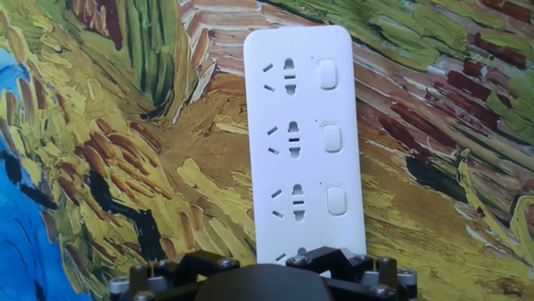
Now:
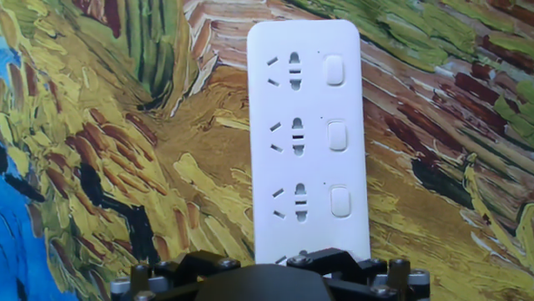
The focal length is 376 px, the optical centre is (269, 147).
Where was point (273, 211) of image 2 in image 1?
[272, 212]
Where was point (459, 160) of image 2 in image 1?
[452, 155]
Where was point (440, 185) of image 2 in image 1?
[434, 180]
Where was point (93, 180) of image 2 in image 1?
[101, 187]
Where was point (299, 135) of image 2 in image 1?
[295, 137]
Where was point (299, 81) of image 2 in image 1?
[294, 86]
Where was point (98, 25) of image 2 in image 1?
[100, 38]
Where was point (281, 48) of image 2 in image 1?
[276, 55]
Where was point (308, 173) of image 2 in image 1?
[305, 174]
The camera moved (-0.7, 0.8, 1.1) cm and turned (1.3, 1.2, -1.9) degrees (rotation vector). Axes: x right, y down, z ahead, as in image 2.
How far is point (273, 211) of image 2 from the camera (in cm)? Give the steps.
Match in image 1: (272, 212)
Lens distortion: small
Without the rotation = (272, 212) rotated by (-1.3, -1.2, 1.9) degrees = (262, 221)
Disparity in x = 262 - 273 = -11 px
Pixels from centre = 262 - 269 = -7 px
Depth = (focal length * move right - pixels from centre * move ahead) / disparity = (376 * (-0.7) - (-7) * 1.1) / (-11) = (-263.2 - (-7.7)) / (-11) = -255.5 / (-11) = 23.2 cm
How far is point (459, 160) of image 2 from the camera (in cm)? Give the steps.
Match in image 1: (452, 155)
Lens distortion: small
Without the rotation = (452, 155) rotated by (-1.3, -1.2, 1.9) degrees = (442, 169)
Disparity in x = 442 - 459 = -17 px
Pixels from centre = 442 - 269 = 173 px
Depth = (focal length * move right - pixels from centre * move ahead) / disparity = (376 * (-0.7) - 173 * 1.1) / (-17) = (-263.2 - 190.3) / (-17) = -453.5 / (-17) = 26.7 cm
